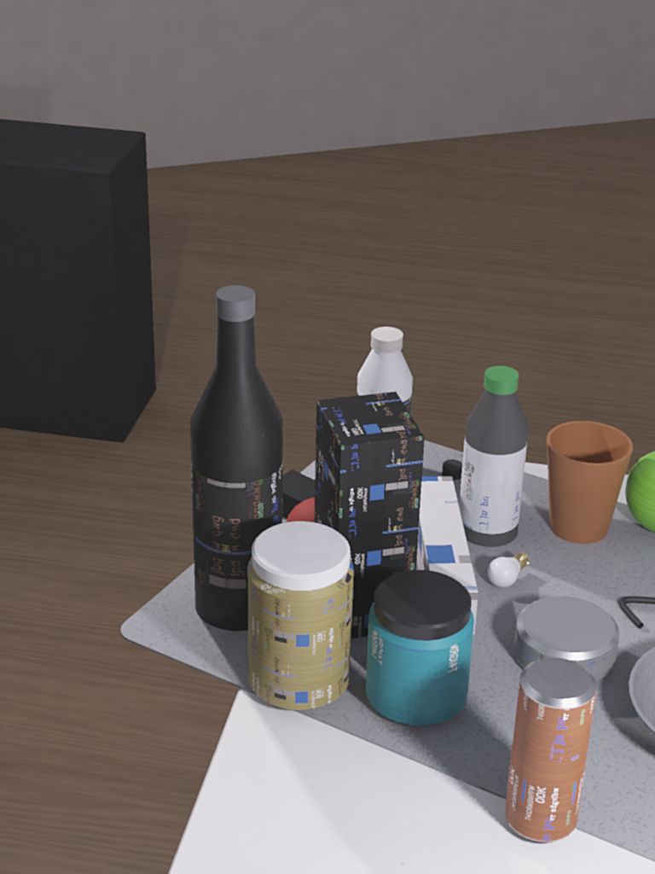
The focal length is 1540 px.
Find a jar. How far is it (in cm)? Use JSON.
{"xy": [299, 615], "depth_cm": 117.6}
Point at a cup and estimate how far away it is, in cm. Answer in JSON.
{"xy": [585, 484], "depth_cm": 139.9}
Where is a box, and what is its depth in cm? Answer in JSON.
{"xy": [369, 488], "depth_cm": 123.7}
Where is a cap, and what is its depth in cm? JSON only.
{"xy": [452, 469], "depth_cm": 152.9}
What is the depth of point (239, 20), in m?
3.87
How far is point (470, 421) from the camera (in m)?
1.39
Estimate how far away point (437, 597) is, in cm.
119.7
